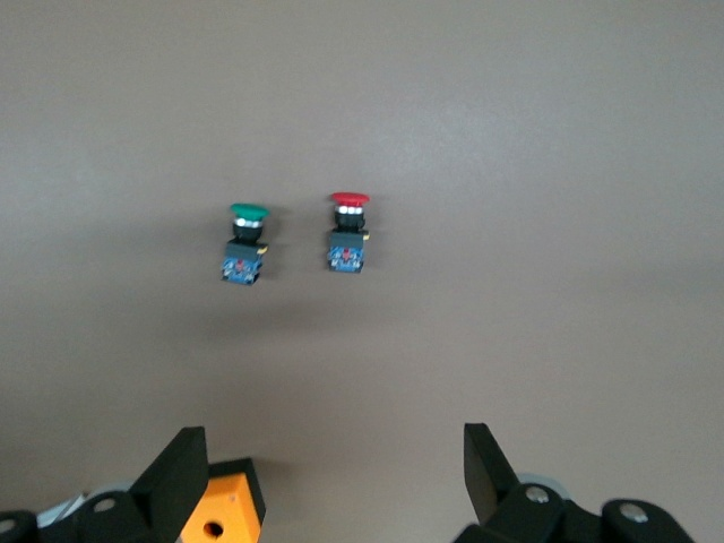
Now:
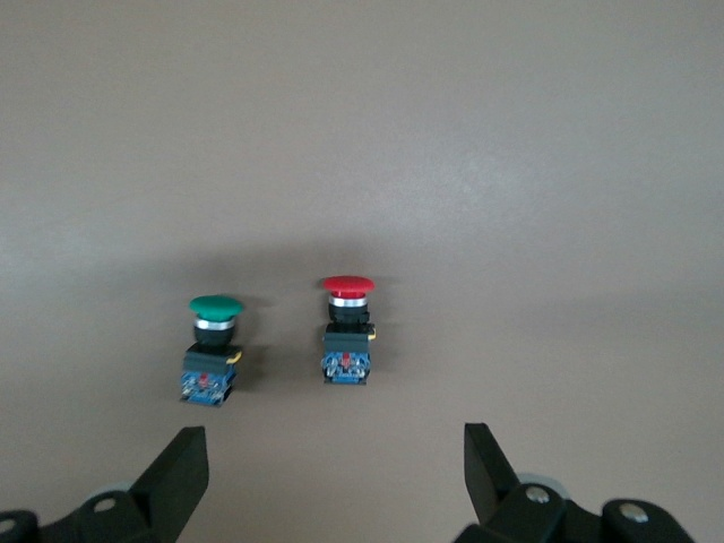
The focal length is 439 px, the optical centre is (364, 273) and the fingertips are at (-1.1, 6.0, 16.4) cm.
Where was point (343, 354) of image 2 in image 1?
[344, 249]
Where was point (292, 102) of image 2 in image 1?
[311, 53]
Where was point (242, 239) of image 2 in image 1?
[270, 160]
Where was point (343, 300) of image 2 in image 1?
[345, 208]
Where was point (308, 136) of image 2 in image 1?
[323, 81]
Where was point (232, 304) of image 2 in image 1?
[261, 210]
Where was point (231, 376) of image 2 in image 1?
[259, 264]
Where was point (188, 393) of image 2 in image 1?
[228, 274]
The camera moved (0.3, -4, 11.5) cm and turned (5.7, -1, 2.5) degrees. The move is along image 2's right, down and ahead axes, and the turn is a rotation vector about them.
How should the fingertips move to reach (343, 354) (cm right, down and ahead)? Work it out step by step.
Same point in image 1: (344, 249)
Lens distortion: small
Corrected for the turn = (344, 249) rotated by (-5.7, 1, -2.5) degrees = (352, 293)
Disparity in y = 293 − 354 = -61 px
Pixels from centre = 293 − 273 = 20 px
Depth = (focal length × move down − pixels from centre × move ahead) / disparity = (439 × (-4) − 20 × 11.5) / (-61) = (-1756 − 230) / (-61) = -1986 / (-61) = 32.6 cm
Right of the camera = (x − centre x) × depth / focal length = (343 − 364) × 32.6 / 439 = -1.6 cm
Down from the camera = (y − centre y) × depth / focal length = (354 − 273) × 32.6 / 439 = 6.0 cm
From the fingertips = (right, down, depth) − fingertips = (-1.6, 6.0, 32.6) − (-1.1, 6.0, 16.4) = (-0.5, 0.0, 16.2) cm
Is that point where the fingertips would close? no
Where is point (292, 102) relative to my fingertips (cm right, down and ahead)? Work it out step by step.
Same point in image 1: (311, 53)
Lens distortion: small
Corrected for the turn = (311, 53) rotated by (-5.7, 1, -2.5) degrees = (313, 108)
Disparity in x = 313 − 292 = 21 px
Pixels from centre = 313 − 364 = -51 px
Depth = (focal length × move right − pixels from centre × move ahead) / disparity = (439 × 0.3 − (-51) × 11.5) / 21 = (131.7 − (-586.5)) / 21 = 718.2 / 21 = 34.2 cm
Right of the camera = (x − centre x) × depth / focal length = (292 − 364) × 34.2 / 439 = -5.6 cm
Down from the camera = (y − centre y) × depth / focal length = (102 − 273) × 34.2 / 439 = -13.3 cm
From the fingertips = (right, down, depth) − fingertips = (-5.6, -13.3, 34.2) − (-1.1, 6.0, 16.4) = (-4.5, -19.3, 17.8) cm
Is that point where the fingertips would close? no
